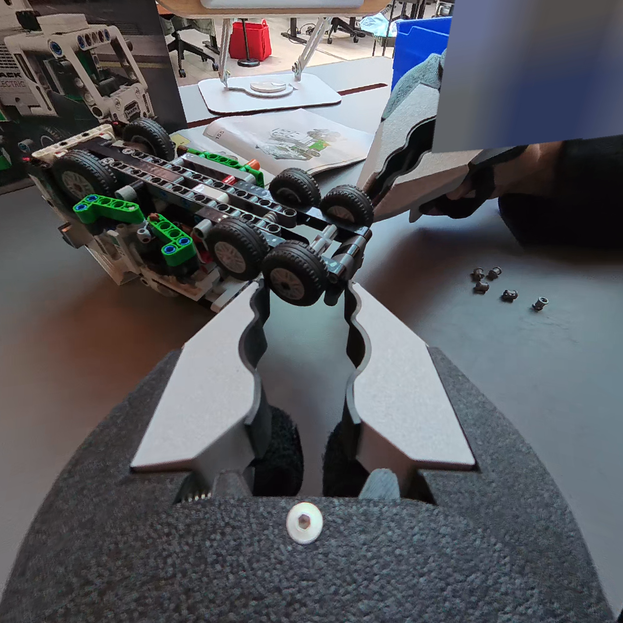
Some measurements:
Euclidean distance the clipboard stand seen at (x=269, y=90) to pixel (x=310, y=291) ... 527 mm.
the Lego truck seen at (x=193, y=193) ↔ pixel (x=165, y=407) distance ... 131 mm.
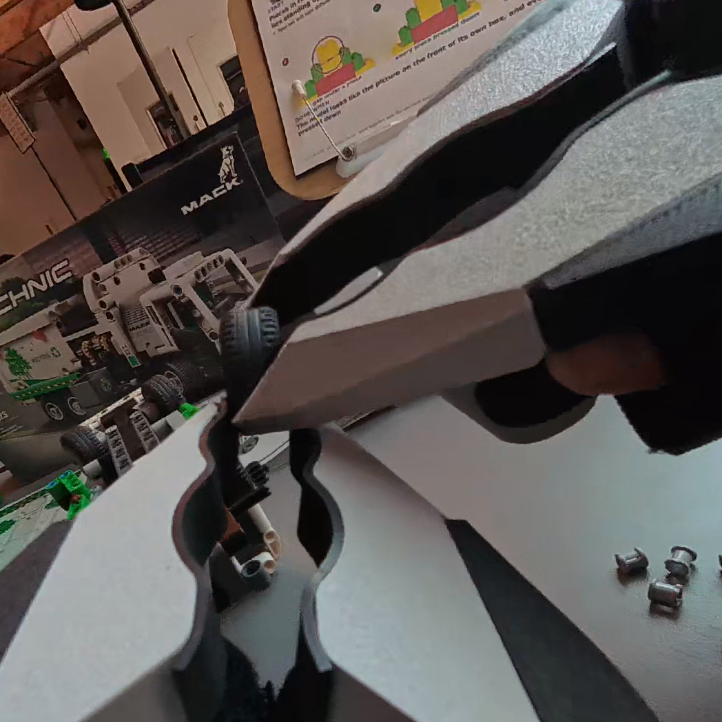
Euclidean distance the wheel seen at (x=248, y=335) to pixel (x=369, y=475) ... 43 mm.
pixel (x=346, y=506) ↔ pixel (x=721, y=377) distance ... 65 mm.
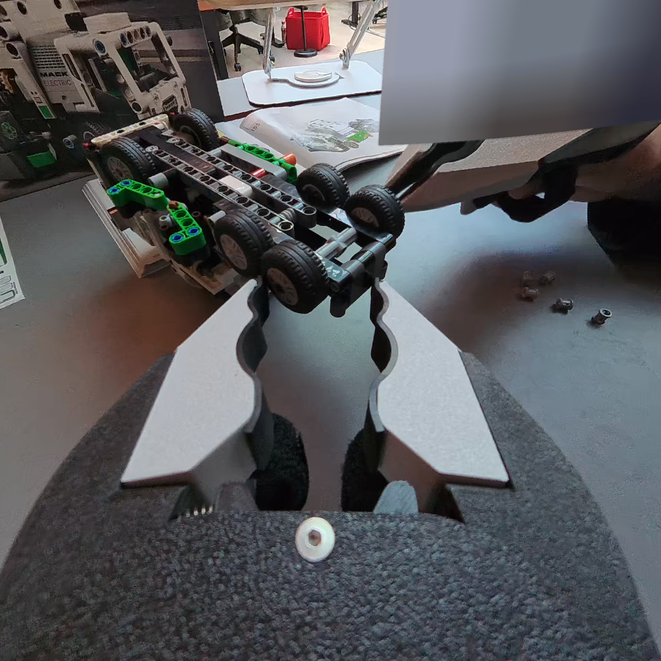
Euclidean distance pixel (x=636, y=543) to the truck chassis seen at (x=236, y=200) ... 241 mm.
the grey table seen at (x=557, y=410) ↔ pixel (x=106, y=86) distance ... 470 mm.
